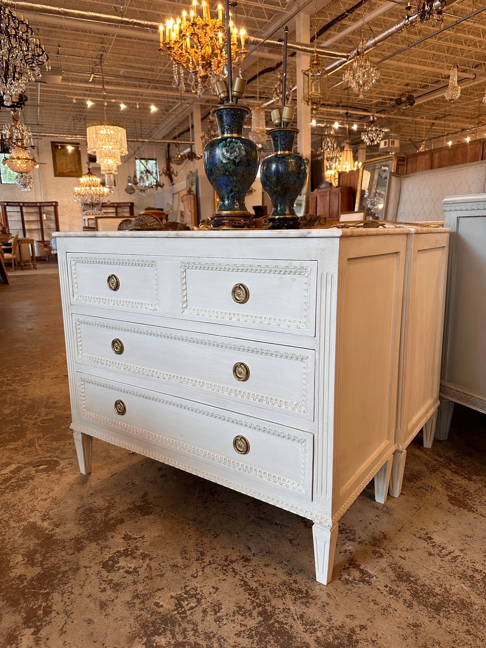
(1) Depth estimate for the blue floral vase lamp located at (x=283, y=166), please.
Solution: The depth is 1.99 metres.
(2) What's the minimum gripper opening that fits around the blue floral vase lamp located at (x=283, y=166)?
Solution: Maybe 0.16 metres.
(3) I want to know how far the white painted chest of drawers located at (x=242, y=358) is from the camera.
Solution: The depth is 1.86 metres.
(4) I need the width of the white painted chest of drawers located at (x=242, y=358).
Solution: Somewhere near 0.86 metres.
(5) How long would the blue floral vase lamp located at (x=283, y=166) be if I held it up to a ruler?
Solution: It comes to about 0.72 metres.
